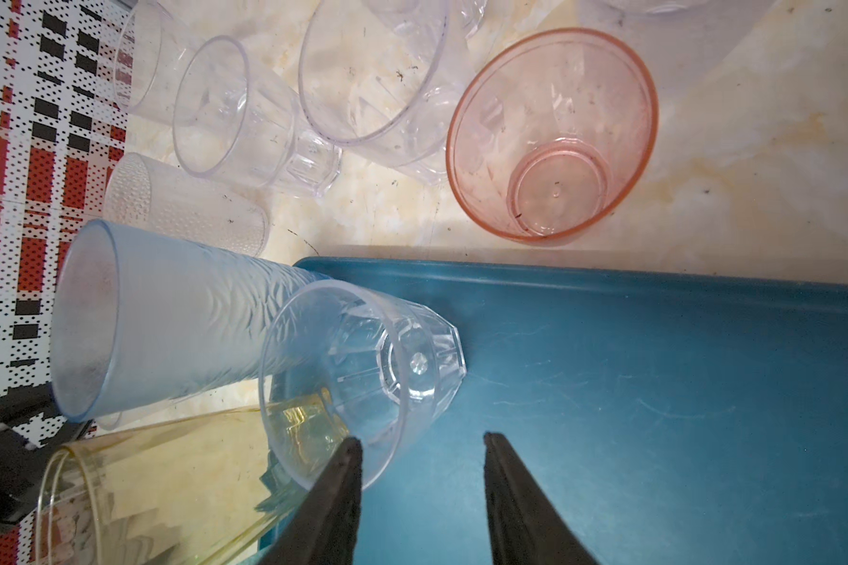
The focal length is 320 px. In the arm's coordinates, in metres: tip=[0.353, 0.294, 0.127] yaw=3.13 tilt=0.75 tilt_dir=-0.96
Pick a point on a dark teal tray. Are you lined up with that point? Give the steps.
Dark teal tray: at (652, 371)
Spot straight below the gripper: (509, 396)
Error right in the image: about 0.071 m
Error up in the image: about 0.018 m
Image right, in the arm's axes = (cos(yaw), sin(yaw)) = (cos(3.13), sin(3.13)) = (-1.000, 0.012)
Image up, in the arm's axes = (-sin(yaw), cos(yaw)) = (-0.012, -1.000)
Move = error right * image right + error up * image up = 0.071 * (-1.000, 0.012) + 0.018 * (-0.012, -1.000) = (-0.071, -0.017) m
New position = tip + move = (0.353, 0.294) + (-0.071, -0.017) = (0.282, 0.277) m
Distance to move = sqrt((-0.071)^2 + (-0.017)^2) = 0.073 m
Lined up (within 0.02 m)? 0.073 >= 0.02, so no
